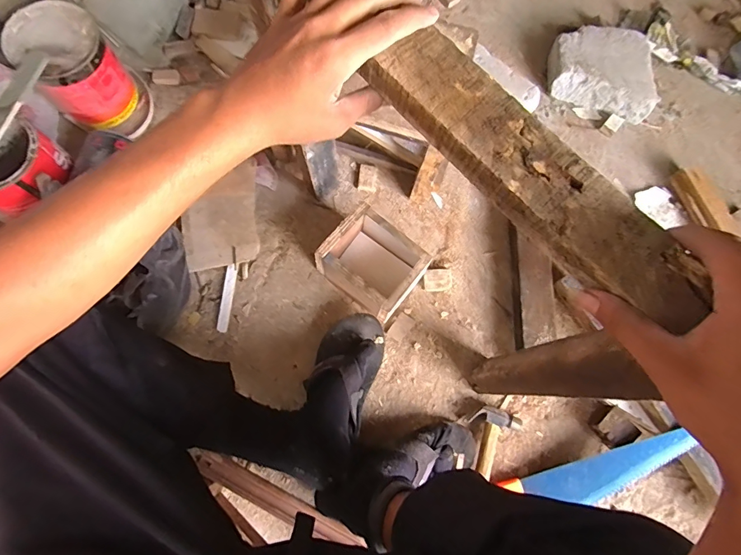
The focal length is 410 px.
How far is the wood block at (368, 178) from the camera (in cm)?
83.6
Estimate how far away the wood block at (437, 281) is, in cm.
78.3
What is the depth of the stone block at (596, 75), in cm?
90.0
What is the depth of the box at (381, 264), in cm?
74.0
